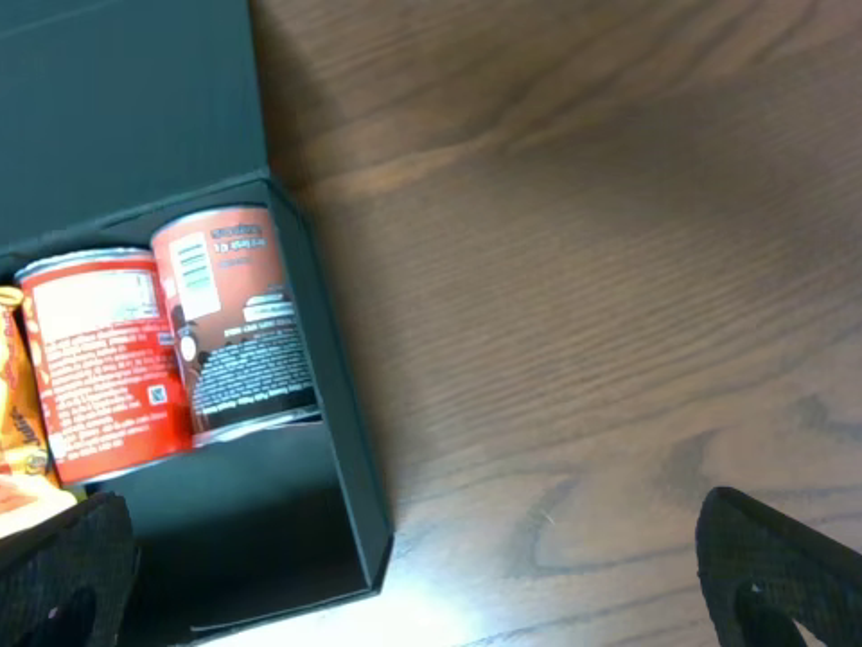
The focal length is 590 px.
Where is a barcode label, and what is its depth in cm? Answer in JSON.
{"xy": [189, 248], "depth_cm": 26.0}
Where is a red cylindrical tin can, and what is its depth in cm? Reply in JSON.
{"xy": [114, 401], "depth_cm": 25.8}
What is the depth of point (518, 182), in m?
0.33
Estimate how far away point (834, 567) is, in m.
0.07
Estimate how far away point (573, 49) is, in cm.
33.3
